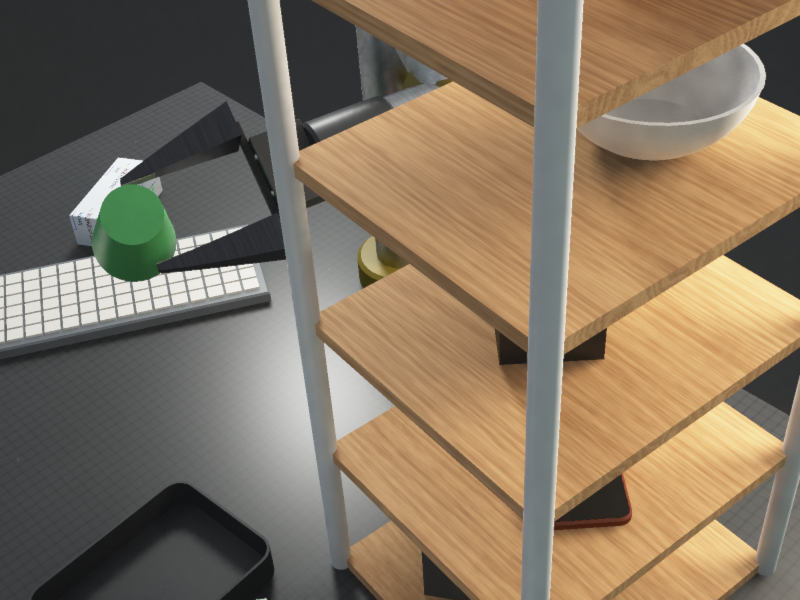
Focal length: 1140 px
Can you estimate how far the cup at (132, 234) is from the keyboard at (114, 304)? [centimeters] 33.9
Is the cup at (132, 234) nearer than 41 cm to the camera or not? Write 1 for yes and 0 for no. 0
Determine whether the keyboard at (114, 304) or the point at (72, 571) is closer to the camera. point at (72, 571)
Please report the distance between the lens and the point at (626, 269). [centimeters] 59.5
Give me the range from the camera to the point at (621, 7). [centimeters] 53.8
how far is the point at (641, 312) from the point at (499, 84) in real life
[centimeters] 31.7
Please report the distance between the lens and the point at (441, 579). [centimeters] 89.4
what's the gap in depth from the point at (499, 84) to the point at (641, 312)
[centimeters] 27.6
